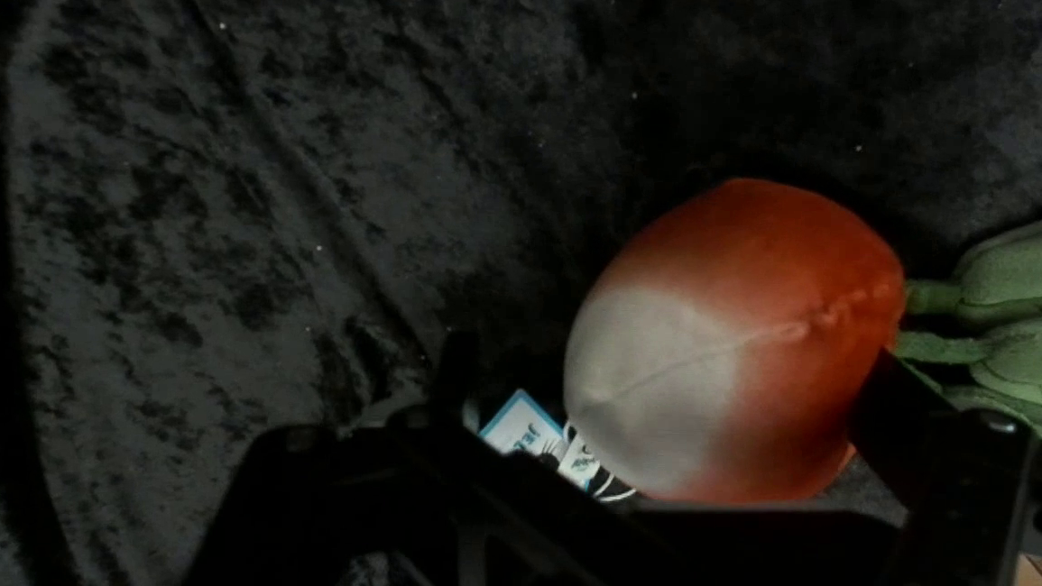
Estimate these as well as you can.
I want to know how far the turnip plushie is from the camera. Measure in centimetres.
13.2 centimeters

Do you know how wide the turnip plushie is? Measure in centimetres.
6.1 centimeters

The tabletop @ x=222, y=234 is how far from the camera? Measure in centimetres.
18.6 centimeters

